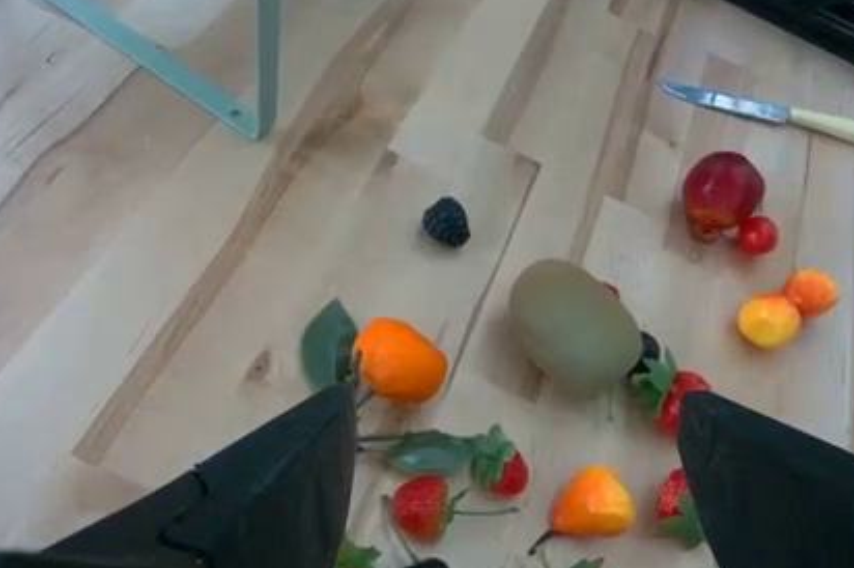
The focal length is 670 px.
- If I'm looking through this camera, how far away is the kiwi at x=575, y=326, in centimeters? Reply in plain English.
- From the viewpoint of this photo, the kiwi at x=575, y=326 is 31.8cm away.
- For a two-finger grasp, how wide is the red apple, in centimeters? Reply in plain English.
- The width of the red apple is 4.9cm.
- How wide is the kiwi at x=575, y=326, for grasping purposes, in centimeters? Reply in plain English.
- A gripper closing on the kiwi at x=575, y=326 needs an opening of about 7.0cm.
